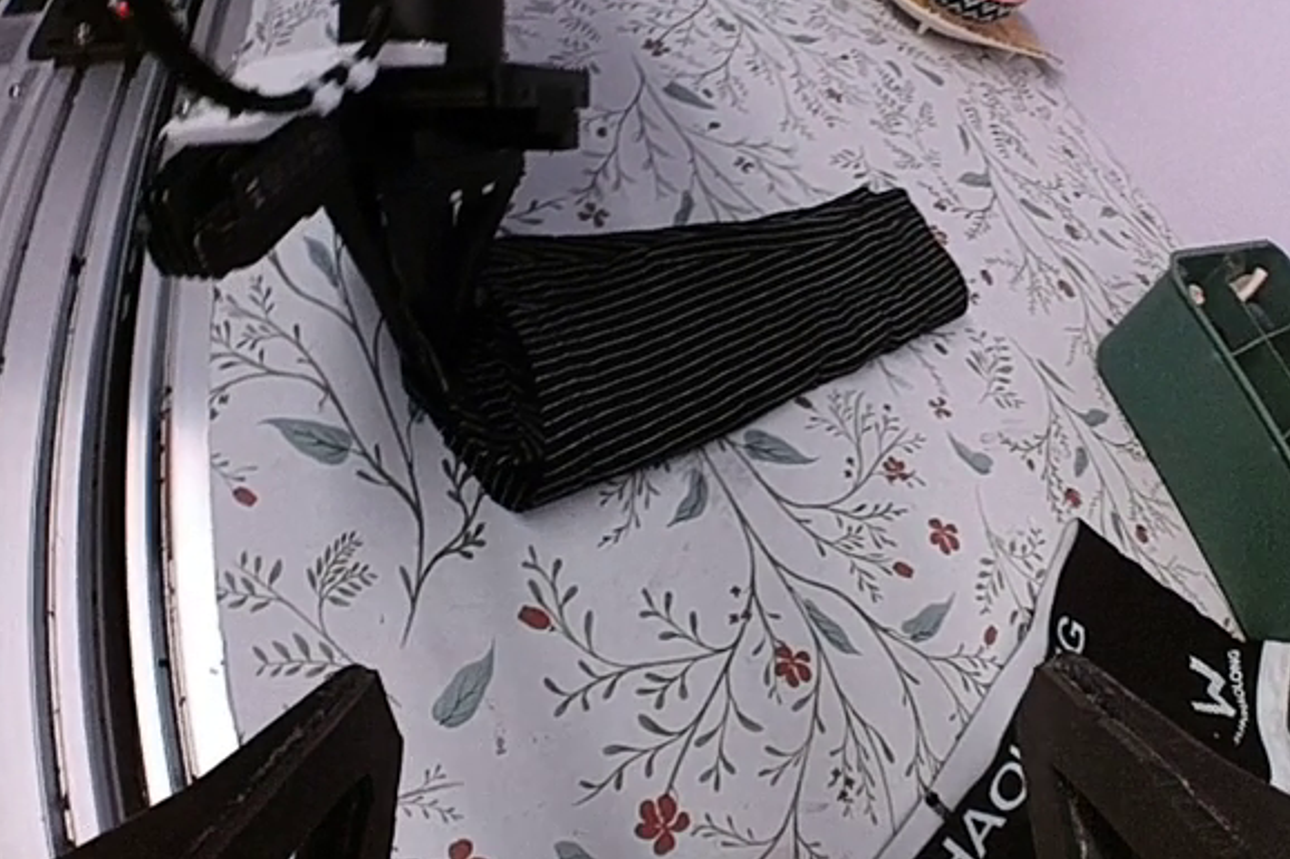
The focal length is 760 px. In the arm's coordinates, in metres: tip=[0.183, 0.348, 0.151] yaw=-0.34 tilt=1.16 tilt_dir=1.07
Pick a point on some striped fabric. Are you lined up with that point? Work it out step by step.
Striped fabric: at (619, 351)
Spot straight below the gripper: (546, 784)
Offset right in the image ≈ 0.012 m
Offset up in the image ≈ 0.154 m
Image right, in the arm's axes = (cos(yaw), sin(yaw)) = (cos(-0.34), sin(-0.34)) = (0.943, -0.333)
Image up, in the arm's axes = (-sin(yaw), cos(yaw)) = (0.333, 0.943)
Move = offset right × image right + offset up × image up = 0.012 × (0.943, -0.333) + 0.154 × (0.333, 0.943) = (0.063, 0.141) m
New position = tip + move = (0.183, 0.348) + (0.063, 0.141) = (0.246, 0.489) m
Length of the move = √(0.063² + 0.141²) = 0.154 m
Lined up (within 0.02 m)? 0.154 ≥ 0.02, so no
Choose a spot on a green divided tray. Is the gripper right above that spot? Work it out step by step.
Green divided tray: at (1273, 440)
Spot straight below the gripper: (546, 784)
Offset right in the image ≈ 0.332 m
Offset up in the image ≈ 0.127 m
Image right, in the arm's axes = (cos(yaw), sin(yaw)) = (cos(-0.34), sin(-0.34)) = (0.943, -0.333)
Image up, in the arm's axes = (-sin(yaw), cos(yaw)) = (0.333, 0.943)
Move = offset right × image right + offset up × image up = 0.332 × (0.943, -0.333) + 0.127 × (0.333, 0.943) = (0.355, 0.009) m
New position = tip + move = (0.183, 0.348) + (0.355, 0.009) = (0.538, 0.357) m
Length of the move = √(0.355² + 0.009²) = 0.355 m
Lined up (within 0.02 m)? 0.355 ≥ 0.02, so no
